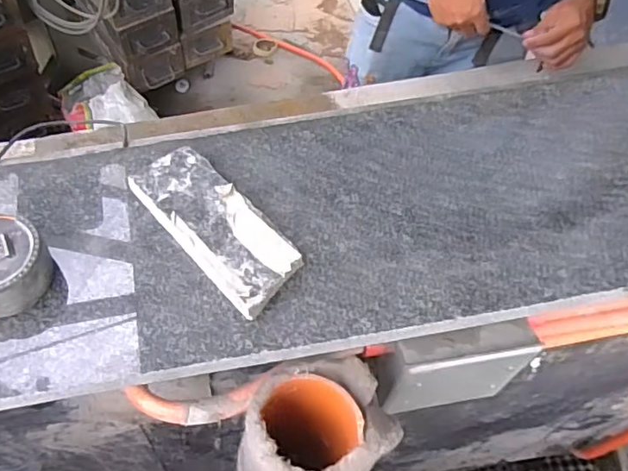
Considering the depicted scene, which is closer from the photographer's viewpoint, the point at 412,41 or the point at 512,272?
the point at 512,272

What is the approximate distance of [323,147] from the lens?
0.49 metres

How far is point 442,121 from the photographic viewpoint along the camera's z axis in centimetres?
51.8

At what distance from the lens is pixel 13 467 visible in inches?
25.63

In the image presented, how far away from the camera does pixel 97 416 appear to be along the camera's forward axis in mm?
568

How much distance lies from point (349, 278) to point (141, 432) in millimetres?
393

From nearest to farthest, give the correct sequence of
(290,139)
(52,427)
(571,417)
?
(290,139)
(52,427)
(571,417)

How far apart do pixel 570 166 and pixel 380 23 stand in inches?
31.74

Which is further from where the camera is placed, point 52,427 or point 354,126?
point 52,427

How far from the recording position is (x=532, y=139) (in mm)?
516

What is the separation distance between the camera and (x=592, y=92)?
555mm

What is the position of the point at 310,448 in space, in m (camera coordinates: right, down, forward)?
(-0.007, 0.191, 0.522)

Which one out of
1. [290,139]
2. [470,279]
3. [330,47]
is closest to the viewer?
[470,279]

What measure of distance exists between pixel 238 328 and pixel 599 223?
28.8 centimetres

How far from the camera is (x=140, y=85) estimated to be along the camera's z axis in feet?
6.23

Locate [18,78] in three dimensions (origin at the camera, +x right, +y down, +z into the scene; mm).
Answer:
(-921, -493, 1596)

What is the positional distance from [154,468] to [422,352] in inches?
19.55

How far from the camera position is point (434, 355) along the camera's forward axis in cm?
49.4

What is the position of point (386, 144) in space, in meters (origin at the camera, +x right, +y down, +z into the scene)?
(0.058, -0.079, 0.497)

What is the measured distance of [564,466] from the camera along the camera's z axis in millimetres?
1461

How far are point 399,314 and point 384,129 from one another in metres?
0.18

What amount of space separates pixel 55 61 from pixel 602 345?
189.7 cm
